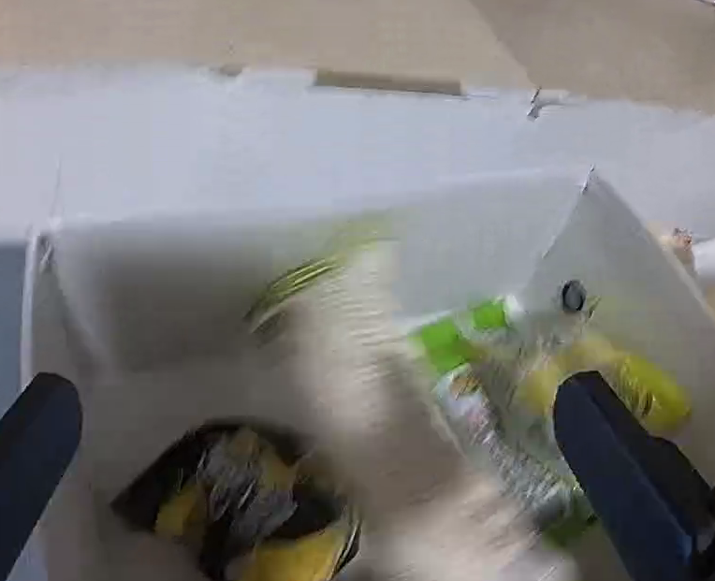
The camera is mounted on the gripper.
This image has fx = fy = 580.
Q: With the spot at 199,225 as zero, what's the depth of the spot at 713,52?
A: 26.1 cm
Q: Which of the spot at 75,123 and the spot at 560,7 is at the front, depth-wise?
A: the spot at 75,123
Q: What's the length of the vector from the spot at 466,181 to the white open box at 662,271?
A: 11.4 cm
Q: What's the distance to the spot at 151,152 from the camera position?
A: 29.2 cm
Q: For the white open box at 662,271 and the spot at 440,10, which is farther from the camera?
A: the spot at 440,10
Q: Give me the direct distance from the spot at 713,52 to the spot at 560,7.
A: 20.8 cm
Q: how far away is the spot at 466,181 from the camera in this shot
A: 26.9 cm
